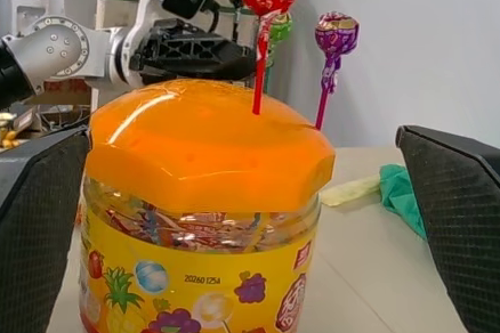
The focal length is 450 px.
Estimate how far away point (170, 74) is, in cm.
38.7
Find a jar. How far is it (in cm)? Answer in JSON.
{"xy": [202, 210], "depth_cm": 22.1}
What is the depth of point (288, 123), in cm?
25.9
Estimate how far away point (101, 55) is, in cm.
42.7
